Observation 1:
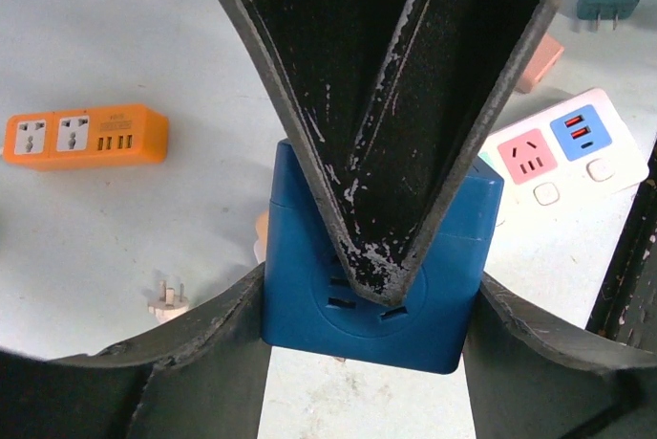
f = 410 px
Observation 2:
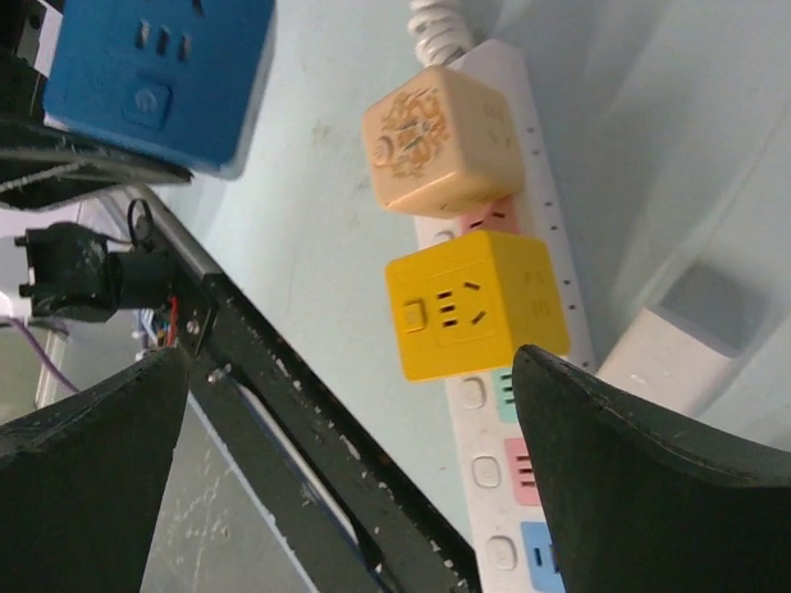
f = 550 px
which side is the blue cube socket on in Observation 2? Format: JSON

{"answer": "left"}

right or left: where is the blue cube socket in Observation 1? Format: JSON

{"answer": "right"}

